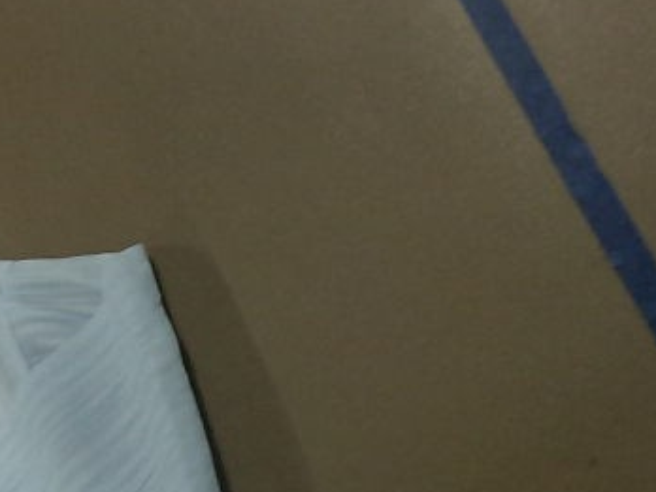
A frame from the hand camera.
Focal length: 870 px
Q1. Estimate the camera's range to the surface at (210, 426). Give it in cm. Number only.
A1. 25

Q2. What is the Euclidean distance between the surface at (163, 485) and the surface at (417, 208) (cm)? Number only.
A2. 11

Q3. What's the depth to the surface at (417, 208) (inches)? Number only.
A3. 10

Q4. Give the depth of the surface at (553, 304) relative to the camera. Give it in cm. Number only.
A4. 23

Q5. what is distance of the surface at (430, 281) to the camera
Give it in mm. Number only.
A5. 242

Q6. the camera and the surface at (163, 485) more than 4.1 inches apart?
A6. yes

